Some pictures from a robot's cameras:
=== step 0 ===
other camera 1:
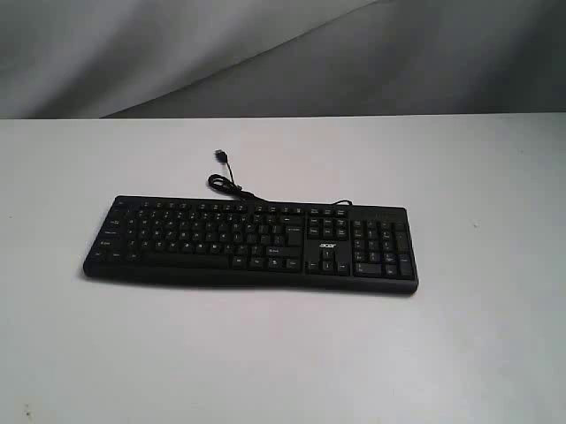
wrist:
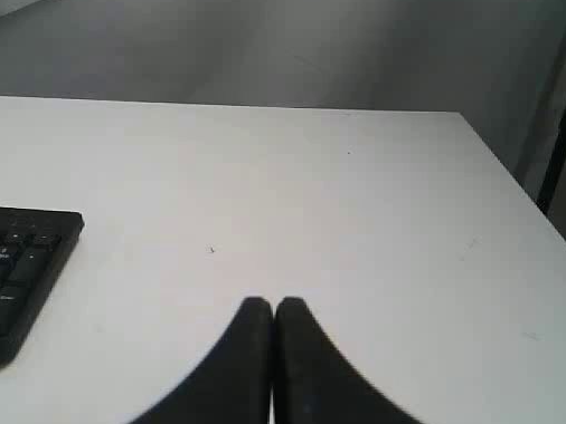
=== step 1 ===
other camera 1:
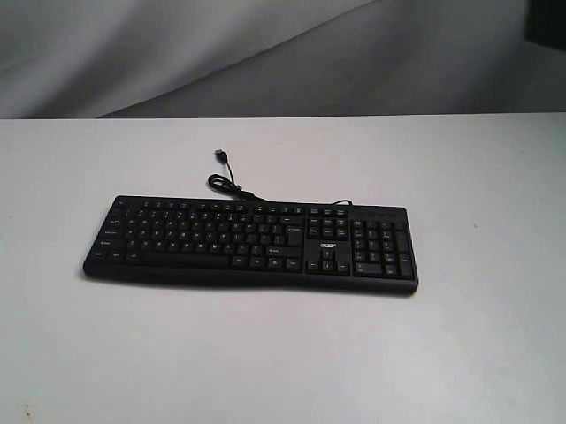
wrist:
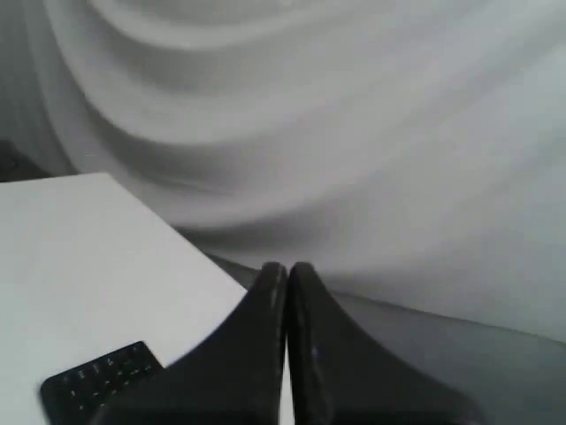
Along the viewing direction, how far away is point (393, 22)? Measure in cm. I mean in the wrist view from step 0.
82.2
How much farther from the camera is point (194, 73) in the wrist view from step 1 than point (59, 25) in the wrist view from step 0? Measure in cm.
21.9
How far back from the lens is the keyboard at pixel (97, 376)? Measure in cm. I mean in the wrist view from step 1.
58.9
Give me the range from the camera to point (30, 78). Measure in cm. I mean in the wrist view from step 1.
146.9
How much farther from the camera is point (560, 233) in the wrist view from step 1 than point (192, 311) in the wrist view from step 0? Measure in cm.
35.7
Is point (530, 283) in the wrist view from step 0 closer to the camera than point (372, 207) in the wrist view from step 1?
Yes.
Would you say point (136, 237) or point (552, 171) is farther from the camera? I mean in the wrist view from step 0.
point (552, 171)
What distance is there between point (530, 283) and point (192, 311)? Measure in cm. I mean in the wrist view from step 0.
24.7
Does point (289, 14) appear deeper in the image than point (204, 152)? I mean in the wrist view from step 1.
No.
